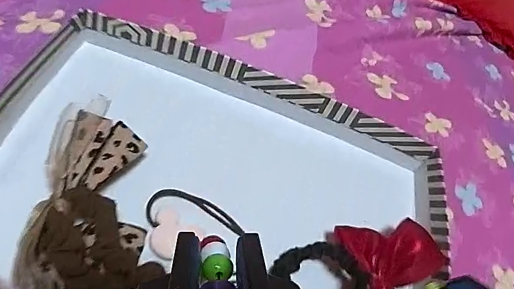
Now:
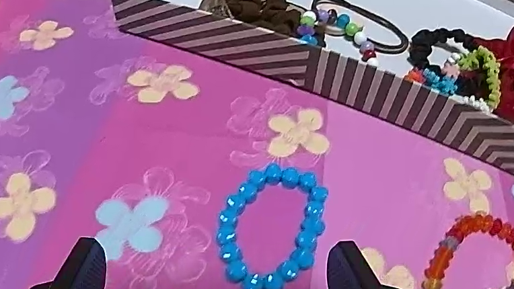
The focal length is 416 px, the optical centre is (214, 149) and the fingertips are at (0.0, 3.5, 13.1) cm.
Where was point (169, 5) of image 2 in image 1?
out of view
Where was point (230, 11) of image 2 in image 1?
[44, 275]
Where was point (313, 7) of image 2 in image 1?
[150, 214]
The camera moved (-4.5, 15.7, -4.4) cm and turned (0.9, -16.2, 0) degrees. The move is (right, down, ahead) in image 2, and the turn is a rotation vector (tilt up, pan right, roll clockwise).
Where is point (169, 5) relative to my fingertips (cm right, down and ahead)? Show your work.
Match in image 1: out of view, so can't triangulate
Depth by eye ≈ 25.5 cm
Right of the camera ≈ -2.9 cm
Down from the camera ≈ -9.3 cm
Offset = (right, down, depth) − fingertips = (-2.9, -9.3, 25.5) − (0.0, 3.5, 13.1) = (-2.9, -12.8, 12.4) cm
Between the fingers? no
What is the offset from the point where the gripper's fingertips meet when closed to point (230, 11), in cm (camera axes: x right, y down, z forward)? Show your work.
Match in image 1: (44, 275)
Lens distortion: noticeable, but triangulation still works here
With the camera's turn undone = (44, 275) rotated by (-0.9, 16.2, 0) degrees = (170, 273)
Disparity in y = 273 − 11 = 262 px
Pixels from centre = 273 − 149 = 124 px
Depth = (focal length × move down − pixels from centre × move ahead) ÷ disparity = (416 × 15.7 − 124 × (-4.4)) ÷ 262 = (6531.2 − (-545.6)) ÷ 262 = 7076.8 ÷ 262 = 27.0 cm
Right of the camera ≈ 1.1 cm
Down from the camera ≈ -9.3 cm
Offset = (right, down, depth) − fingertips = (1.1, -9.3, 27.0) − (0.0, 3.5, 13.1) = (1.1, -12.8, 13.9) cm
Between the fingers? no
